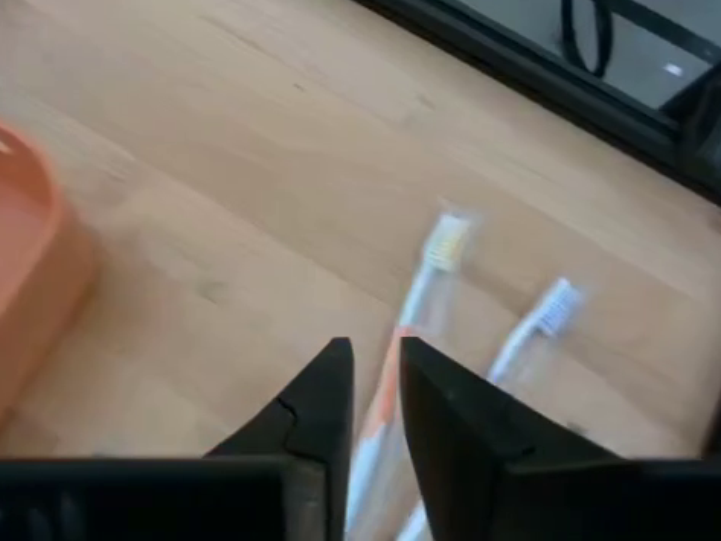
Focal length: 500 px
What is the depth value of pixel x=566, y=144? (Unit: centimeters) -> 30.3 cm from the camera.
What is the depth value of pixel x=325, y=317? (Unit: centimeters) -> About 26.0 cm.
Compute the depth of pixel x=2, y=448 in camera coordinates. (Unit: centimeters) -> Close to 22.3 cm.
